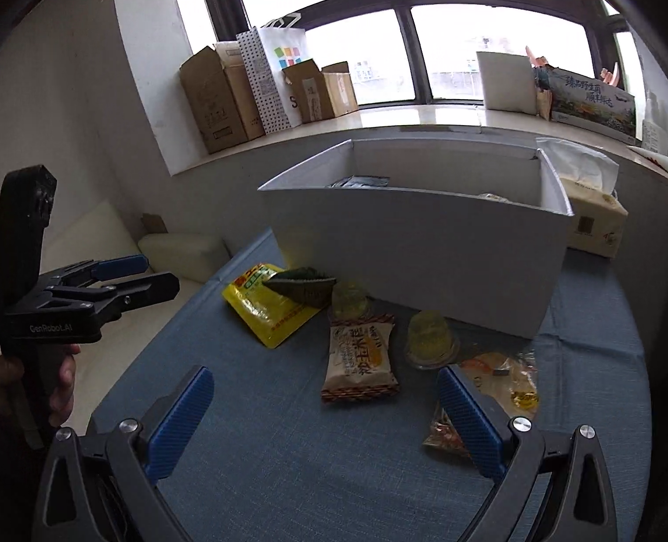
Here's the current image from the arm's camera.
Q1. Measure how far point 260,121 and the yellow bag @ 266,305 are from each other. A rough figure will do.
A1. 30 in

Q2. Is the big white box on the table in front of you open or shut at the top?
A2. The big white box is open at the top.

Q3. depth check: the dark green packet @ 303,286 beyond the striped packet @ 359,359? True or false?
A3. True

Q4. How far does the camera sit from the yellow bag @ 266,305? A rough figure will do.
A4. 11 in

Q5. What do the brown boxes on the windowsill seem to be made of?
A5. They seem to be made of cardboard.

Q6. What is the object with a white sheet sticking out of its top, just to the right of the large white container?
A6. A pack of tissues

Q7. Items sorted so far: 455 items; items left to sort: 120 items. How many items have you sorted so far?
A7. You have sorted 455 items so far.

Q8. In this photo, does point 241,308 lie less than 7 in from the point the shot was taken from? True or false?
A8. False

